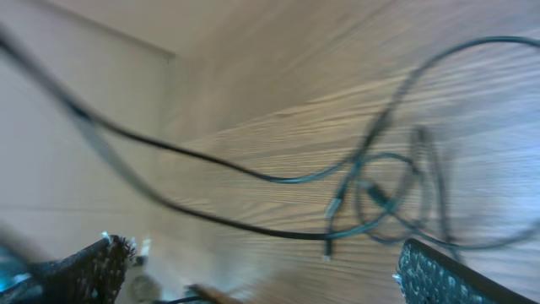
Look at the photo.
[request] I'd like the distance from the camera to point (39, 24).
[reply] It's 0.845 meters away.
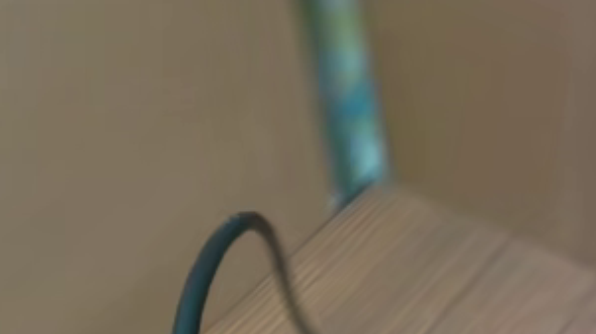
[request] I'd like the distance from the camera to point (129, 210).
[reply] It's 0.539 meters away.
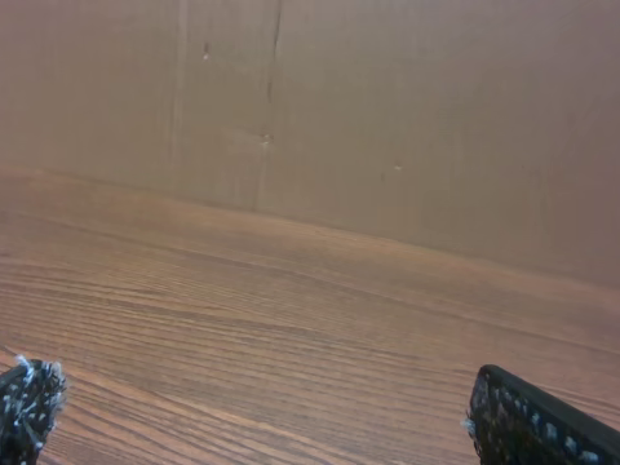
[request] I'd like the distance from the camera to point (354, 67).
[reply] It's 0.555 meters away.
